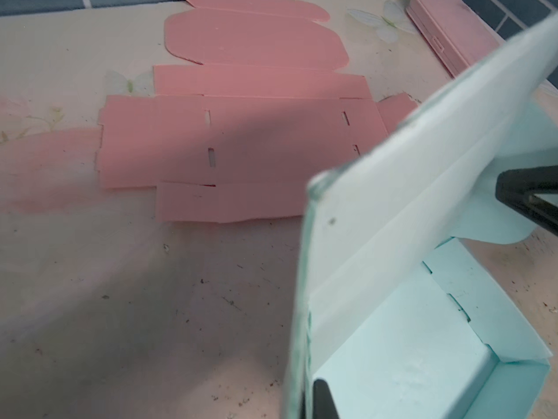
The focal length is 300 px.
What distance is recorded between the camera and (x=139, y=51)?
1.086 feet

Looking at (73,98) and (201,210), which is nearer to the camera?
(201,210)

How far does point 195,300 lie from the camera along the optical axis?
21.7cm

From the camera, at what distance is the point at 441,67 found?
41.5 cm

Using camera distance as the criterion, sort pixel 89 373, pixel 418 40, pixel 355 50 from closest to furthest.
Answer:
pixel 89 373 < pixel 355 50 < pixel 418 40

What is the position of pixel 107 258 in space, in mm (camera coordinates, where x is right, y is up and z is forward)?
(-121, -33, 224)

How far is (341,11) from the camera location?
439 mm

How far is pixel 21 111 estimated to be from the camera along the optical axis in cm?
27.5

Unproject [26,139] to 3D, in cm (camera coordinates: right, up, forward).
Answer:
(-20.1, 5.2, 26.2)

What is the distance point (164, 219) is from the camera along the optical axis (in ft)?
0.800

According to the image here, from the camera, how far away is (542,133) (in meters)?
0.131

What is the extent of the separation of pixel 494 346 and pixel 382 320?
9.7cm

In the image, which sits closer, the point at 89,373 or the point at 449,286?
the point at 89,373

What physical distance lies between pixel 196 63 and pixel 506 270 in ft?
1.228

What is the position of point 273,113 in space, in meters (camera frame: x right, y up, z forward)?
(-0.004, 0.093, 0.317)

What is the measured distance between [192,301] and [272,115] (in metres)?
0.189

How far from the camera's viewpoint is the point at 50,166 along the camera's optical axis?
0.253m

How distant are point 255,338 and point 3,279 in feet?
0.549

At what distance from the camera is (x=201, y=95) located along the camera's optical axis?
31.2 centimetres

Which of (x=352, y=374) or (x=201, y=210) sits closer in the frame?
(x=352, y=374)

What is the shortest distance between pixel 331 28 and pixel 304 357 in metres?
0.433

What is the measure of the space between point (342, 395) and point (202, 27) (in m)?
0.381

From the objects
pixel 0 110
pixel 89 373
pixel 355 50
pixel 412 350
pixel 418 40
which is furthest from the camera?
pixel 418 40
